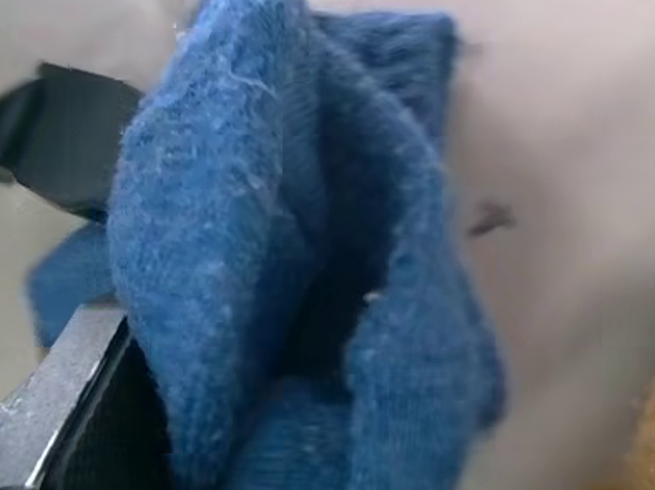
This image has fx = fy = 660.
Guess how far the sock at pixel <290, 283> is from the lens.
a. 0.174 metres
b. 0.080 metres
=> b
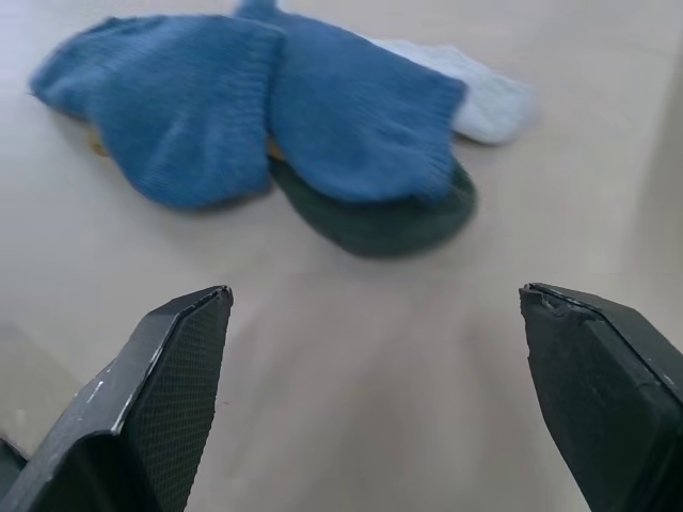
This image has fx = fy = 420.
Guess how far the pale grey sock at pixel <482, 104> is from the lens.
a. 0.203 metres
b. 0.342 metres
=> a
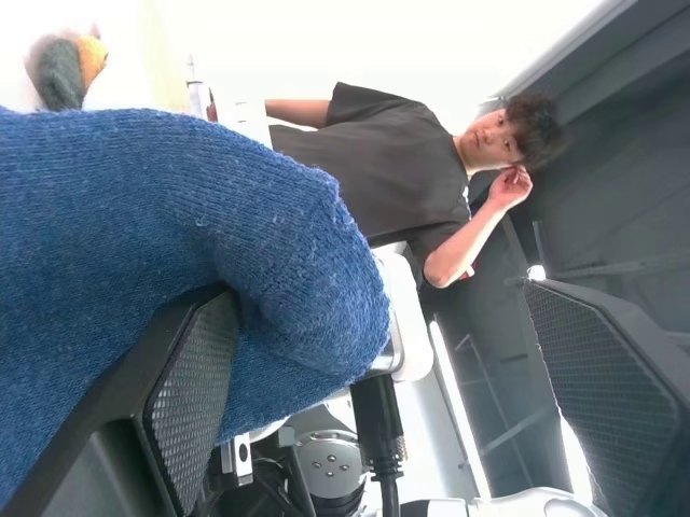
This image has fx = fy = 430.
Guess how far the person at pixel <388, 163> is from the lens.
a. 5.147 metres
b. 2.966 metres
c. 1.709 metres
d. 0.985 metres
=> d
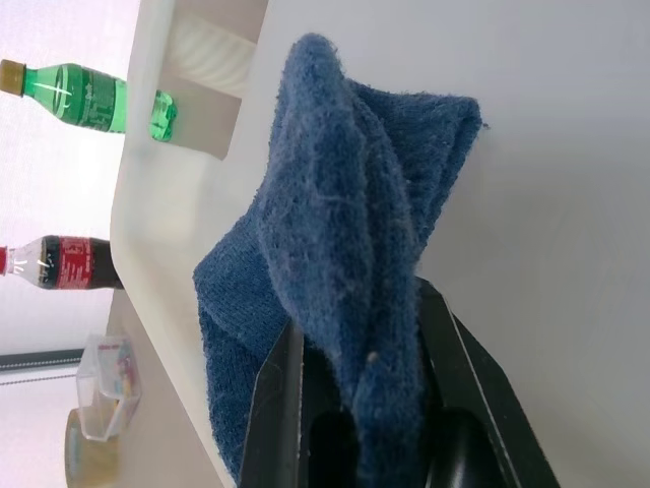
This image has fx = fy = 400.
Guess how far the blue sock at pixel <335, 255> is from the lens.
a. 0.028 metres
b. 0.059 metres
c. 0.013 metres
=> b
